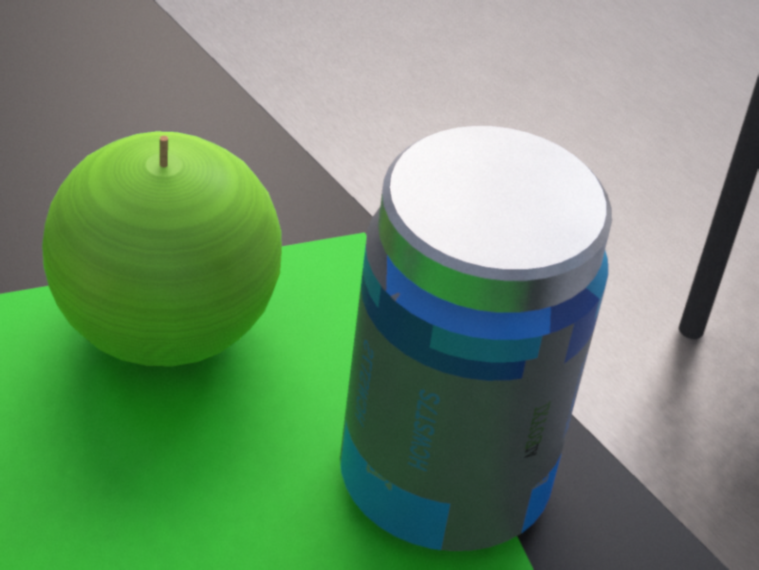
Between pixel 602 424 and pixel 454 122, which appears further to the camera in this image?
pixel 454 122

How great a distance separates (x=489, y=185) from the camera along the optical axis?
1.373 feet

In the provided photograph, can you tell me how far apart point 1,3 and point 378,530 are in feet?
0.961

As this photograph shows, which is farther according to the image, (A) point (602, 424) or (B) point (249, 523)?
(A) point (602, 424)

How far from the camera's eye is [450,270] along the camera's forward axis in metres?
0.398

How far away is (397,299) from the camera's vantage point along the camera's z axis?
413mm

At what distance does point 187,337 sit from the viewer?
0.483 m

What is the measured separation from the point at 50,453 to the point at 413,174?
0.488 ft

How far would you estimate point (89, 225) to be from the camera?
0.474 m

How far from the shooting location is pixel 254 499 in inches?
18.94

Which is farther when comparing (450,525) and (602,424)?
(602,424)

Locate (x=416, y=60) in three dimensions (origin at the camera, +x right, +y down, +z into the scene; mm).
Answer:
(47, -282, 2049)

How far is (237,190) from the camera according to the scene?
1.593ft

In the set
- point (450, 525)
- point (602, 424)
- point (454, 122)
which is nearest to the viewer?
point (450, 525)

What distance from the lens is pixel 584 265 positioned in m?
0.405

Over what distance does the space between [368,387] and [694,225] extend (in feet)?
4.839

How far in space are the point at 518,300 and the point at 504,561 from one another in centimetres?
10.5

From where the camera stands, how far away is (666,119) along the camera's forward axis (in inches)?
79.13

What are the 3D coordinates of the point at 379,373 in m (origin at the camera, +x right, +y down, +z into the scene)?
(0.000, 0.024, 0.435)

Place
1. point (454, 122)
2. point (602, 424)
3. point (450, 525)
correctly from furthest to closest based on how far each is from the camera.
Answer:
point (454, 122) → point (602, 424) → point (450, 525)

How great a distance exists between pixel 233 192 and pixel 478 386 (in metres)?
0.109

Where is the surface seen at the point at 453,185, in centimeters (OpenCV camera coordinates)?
(1.9, -2.5, 41.7)

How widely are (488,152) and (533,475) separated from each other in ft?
0.305
